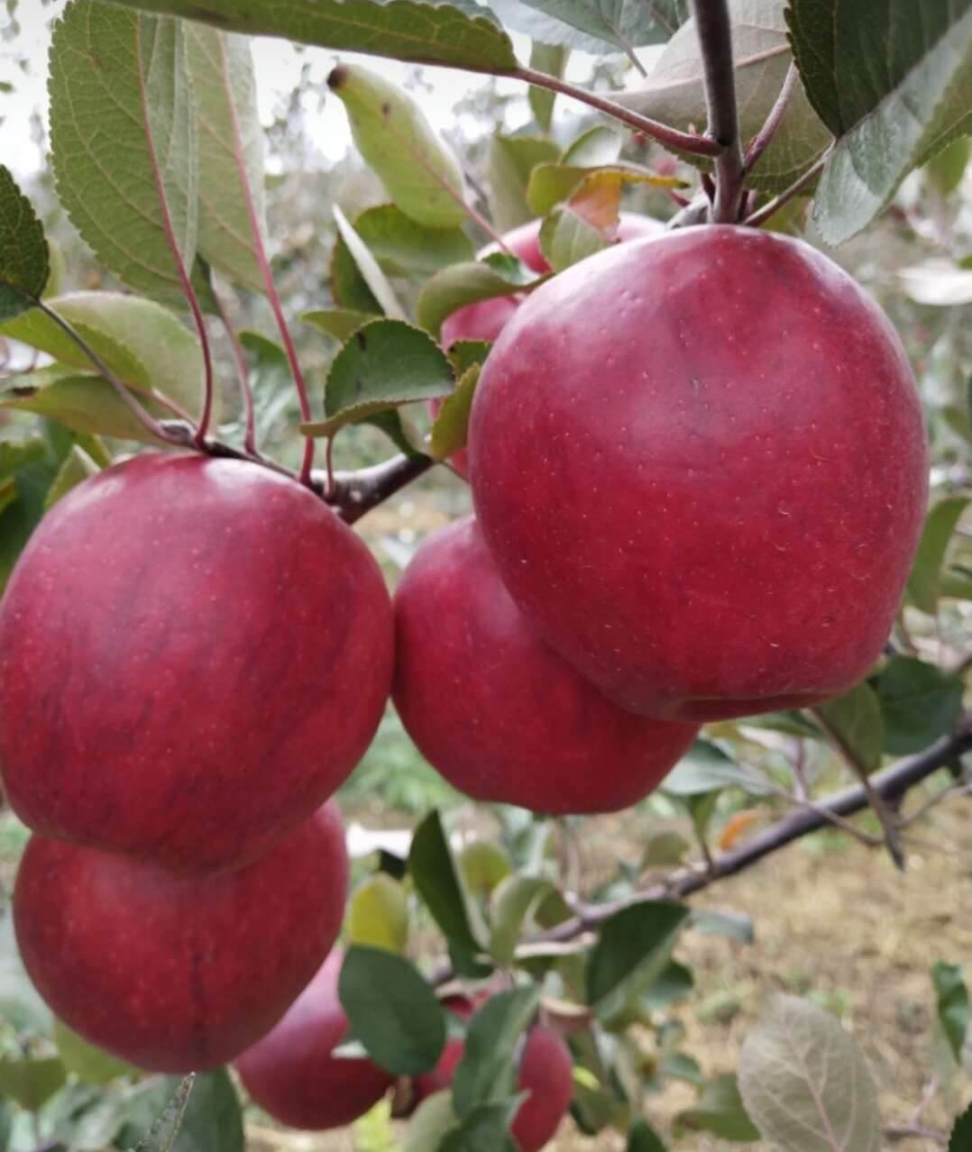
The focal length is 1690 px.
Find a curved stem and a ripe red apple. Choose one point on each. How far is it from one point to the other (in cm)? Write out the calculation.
Curved stem: at (622, 115), depth ≈ 27.0 cm
Ripe red apple: at (702, 471), depth ≈ 26.9 cm
Gap across the image ≈ 5.8 cm
Depth gap = 27.0 - 26.9 = 0.1 cm
Straight-line distance = √(gap across the image² + depth gap²) = √(5.8² + 0.1²) = 5.8 cm
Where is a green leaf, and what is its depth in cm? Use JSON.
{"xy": [228, 153], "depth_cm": 36.7}
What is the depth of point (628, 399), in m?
0.272
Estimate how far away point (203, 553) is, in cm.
31.3
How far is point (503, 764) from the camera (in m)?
0.352
